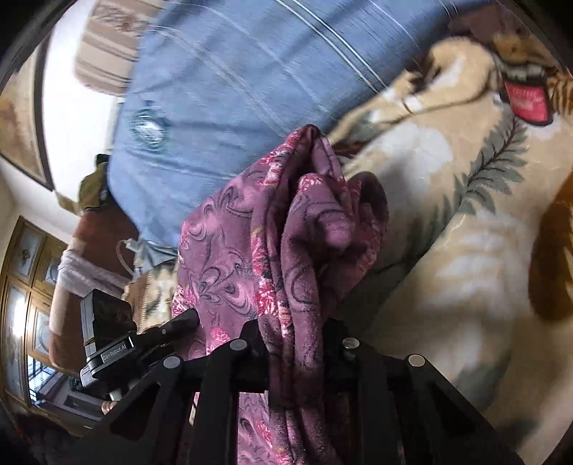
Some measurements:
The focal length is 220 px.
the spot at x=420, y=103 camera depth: 16.0 cm
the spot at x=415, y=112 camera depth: 16.9 cm
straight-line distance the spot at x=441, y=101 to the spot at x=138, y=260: 95.4 cm
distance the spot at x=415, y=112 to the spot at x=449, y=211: 11.4 cm
